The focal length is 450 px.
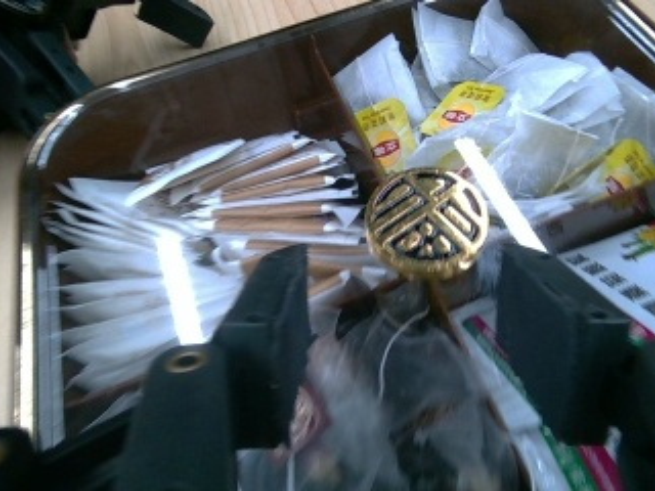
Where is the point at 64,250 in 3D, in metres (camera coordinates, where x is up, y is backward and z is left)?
(-0.002, -0.169, 0.095)

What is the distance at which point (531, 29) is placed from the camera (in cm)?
21.2

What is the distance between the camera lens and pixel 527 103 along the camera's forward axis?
6.53 inches

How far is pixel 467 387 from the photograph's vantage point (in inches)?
4.69

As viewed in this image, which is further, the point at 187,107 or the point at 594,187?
the point at 187,107

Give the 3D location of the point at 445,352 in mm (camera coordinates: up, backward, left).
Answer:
(-31, -126, -34)

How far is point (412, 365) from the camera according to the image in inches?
4.96

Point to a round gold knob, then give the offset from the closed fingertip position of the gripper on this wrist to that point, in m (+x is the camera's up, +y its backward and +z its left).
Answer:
(428, 224), offset (0.012, -0.005, -0.008)

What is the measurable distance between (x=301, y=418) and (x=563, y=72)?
16.1 cm

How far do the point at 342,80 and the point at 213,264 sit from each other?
11.1 centimetres

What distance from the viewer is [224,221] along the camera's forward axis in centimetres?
17.1

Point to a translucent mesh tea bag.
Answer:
[394, 393]

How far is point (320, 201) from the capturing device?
17.3 centimetres

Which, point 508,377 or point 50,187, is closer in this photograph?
point 508,377

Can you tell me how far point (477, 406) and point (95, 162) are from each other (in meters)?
0.18

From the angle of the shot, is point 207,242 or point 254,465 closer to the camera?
point 254,465

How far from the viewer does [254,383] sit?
72mm

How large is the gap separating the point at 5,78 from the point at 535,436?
268 millimetres

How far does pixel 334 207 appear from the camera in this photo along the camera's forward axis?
170mm
